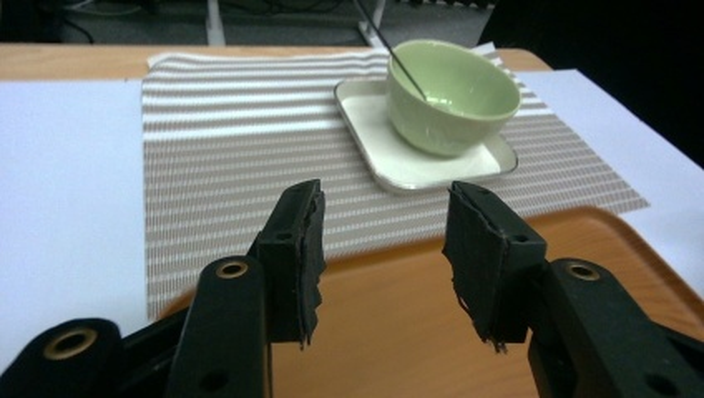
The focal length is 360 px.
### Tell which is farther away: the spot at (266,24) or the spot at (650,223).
The spot at (266,24)

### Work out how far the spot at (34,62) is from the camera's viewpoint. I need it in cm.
33.4 cm

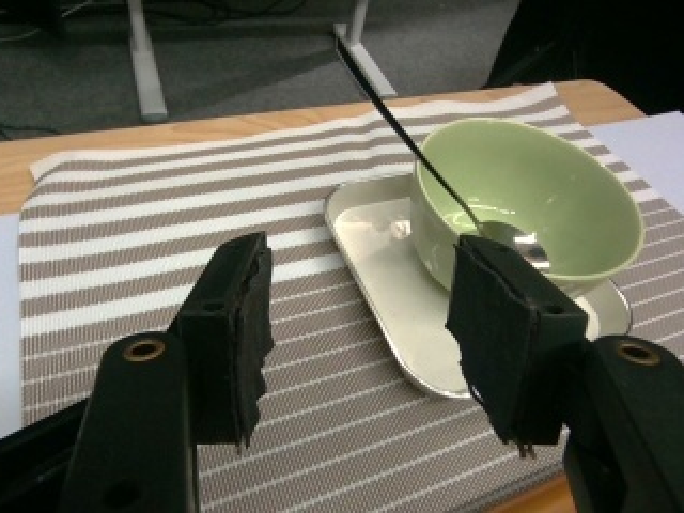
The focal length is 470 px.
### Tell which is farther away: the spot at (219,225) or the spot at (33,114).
The spot at (33,114)

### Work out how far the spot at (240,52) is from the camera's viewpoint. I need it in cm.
158.3 cm

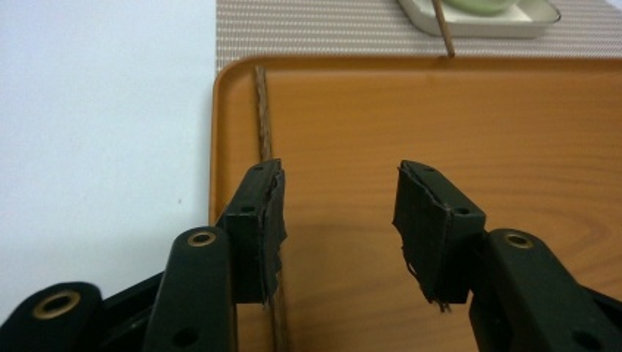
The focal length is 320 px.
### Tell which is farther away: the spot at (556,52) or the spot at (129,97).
The spot at (556,52)

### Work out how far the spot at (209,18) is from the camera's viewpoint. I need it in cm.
26.0 cm

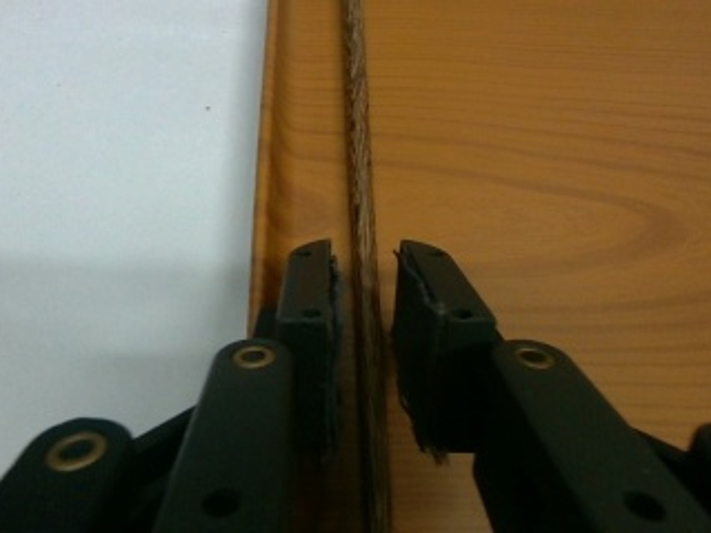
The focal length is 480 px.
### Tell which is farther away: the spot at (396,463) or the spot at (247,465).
The spot at (396,463)

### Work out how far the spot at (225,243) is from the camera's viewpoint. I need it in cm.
12.2 cm

